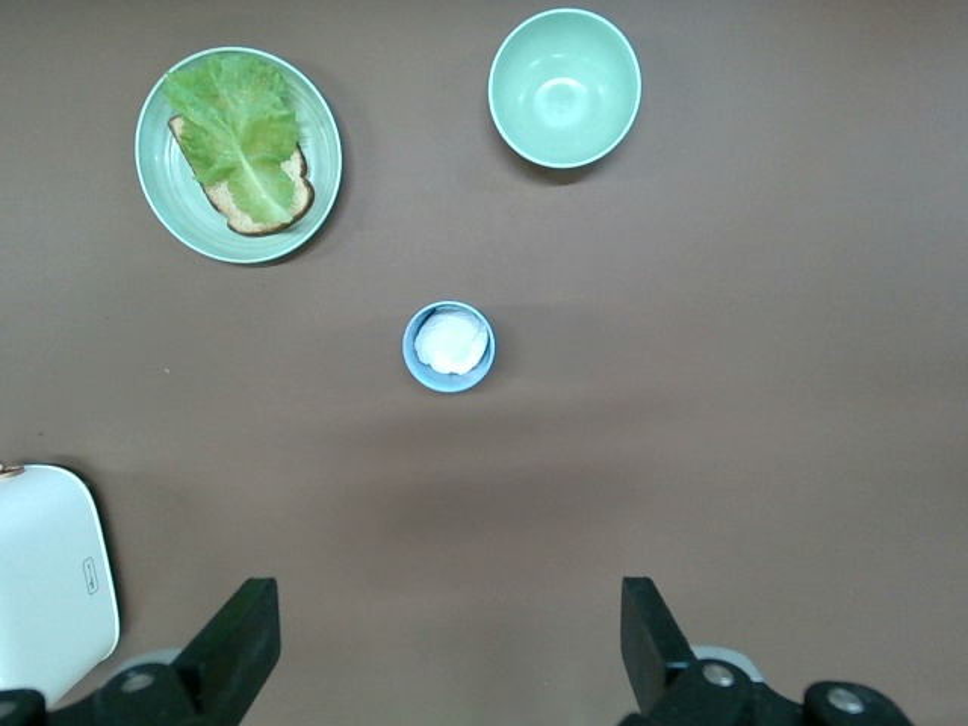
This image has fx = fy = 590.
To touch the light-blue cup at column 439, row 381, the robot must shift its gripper 4 centimeters to the left, 2 centimeters up and 39 centimeters forward.
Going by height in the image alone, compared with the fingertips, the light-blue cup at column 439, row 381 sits higher.
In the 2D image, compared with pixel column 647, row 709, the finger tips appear higher.
